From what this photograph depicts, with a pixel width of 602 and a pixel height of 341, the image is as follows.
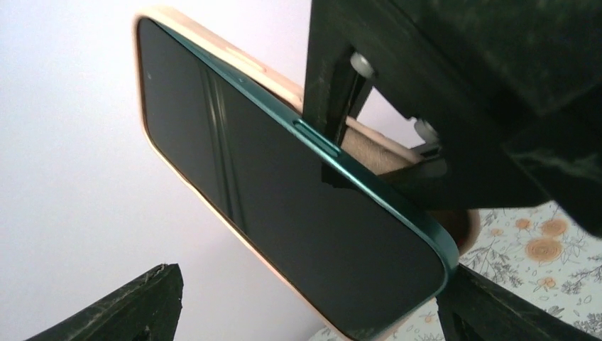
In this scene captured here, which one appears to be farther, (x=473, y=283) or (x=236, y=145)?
(x=236, y=145)

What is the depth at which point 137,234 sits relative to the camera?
42.2cm

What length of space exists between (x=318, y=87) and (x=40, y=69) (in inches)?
16.79

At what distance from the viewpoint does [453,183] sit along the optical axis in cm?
6.7

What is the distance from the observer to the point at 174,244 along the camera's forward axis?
43.9 centimetres

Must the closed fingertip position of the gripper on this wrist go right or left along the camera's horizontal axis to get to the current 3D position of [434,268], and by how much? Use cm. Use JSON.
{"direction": "right", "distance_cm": 3.3}

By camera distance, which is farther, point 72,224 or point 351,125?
point 72,224

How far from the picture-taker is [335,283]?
112 millimetres

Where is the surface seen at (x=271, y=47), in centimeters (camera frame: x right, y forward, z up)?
(-4.3, 42.6, 16.9)

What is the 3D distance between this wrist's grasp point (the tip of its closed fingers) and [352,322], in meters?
0.04

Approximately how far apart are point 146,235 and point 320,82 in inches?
16.78

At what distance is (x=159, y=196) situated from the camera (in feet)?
1.38

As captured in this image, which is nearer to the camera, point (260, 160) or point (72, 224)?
point (260, 160)

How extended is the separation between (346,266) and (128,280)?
0.44 m

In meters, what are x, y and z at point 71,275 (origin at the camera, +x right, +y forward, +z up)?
(-0.312, 0.410, -0.142)

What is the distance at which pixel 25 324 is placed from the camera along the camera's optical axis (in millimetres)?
407

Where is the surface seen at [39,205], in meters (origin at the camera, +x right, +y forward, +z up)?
(-0.333, 0.385, -0.045)

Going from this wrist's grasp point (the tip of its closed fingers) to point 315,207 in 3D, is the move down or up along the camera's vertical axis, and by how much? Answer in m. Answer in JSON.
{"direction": "up", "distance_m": 0.022}

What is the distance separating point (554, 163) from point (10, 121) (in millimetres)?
498

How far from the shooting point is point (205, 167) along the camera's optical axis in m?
0.14

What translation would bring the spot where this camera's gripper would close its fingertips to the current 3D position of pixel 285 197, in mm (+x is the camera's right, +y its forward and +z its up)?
(-8, 13, 25)

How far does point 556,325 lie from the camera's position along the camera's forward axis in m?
0.06

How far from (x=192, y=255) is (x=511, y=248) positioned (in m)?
0.46

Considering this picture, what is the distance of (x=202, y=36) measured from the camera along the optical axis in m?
0.11

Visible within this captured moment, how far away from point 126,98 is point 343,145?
0.38 meters

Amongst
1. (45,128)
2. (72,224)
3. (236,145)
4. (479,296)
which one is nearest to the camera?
(479,296)

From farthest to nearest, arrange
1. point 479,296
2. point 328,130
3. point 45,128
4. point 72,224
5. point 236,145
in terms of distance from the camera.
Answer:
1. point 72,224
2. point 45,128
3. point 236,145
4. point 328,130
5. point 479,296
